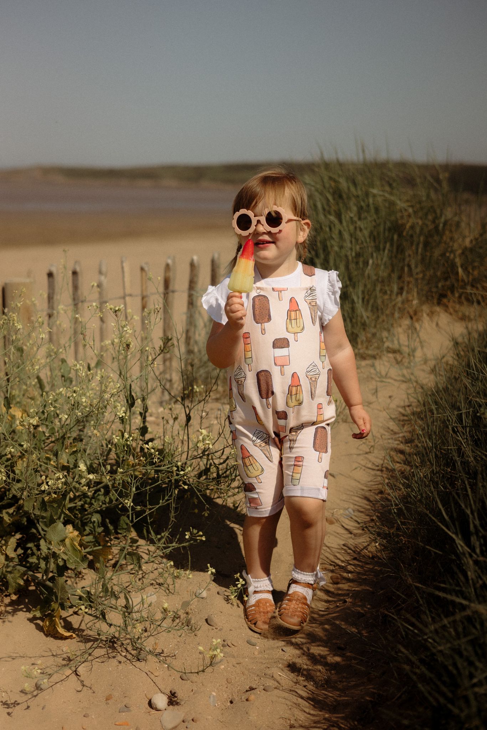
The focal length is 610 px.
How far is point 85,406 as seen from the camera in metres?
2.50

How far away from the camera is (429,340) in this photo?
15.6ft

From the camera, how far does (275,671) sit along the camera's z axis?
2.09 meters

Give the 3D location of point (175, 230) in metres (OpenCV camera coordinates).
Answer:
(-2.20, -4.34, 19.55)

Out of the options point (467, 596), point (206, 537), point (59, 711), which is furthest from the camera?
point (206, 537)

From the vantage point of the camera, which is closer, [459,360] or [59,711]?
[59,711]

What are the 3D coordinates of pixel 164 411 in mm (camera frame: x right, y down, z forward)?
(-512, 299, 3938)

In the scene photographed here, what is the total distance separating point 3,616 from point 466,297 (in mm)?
4237

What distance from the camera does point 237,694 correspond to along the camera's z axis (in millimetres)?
2010

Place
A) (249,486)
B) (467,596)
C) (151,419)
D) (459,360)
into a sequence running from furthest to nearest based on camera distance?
1. (151,419)
2. (459,360)
3. (249,486)
4. (467,596)

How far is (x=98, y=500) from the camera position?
8.04ft

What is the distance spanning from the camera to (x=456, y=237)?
206 inches

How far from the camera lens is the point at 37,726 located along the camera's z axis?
190 cm

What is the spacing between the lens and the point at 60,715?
76.4 inches

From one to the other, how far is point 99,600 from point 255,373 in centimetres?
102

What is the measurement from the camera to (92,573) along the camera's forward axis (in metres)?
2.54

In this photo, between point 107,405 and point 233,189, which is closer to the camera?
point 107,405

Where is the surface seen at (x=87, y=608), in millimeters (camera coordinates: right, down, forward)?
(-584, 911, 2270)

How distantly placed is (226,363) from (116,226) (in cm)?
1818

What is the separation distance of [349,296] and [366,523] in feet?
7.41

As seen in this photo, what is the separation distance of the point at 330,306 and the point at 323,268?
2.54 meters

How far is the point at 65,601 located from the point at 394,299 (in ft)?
11.4
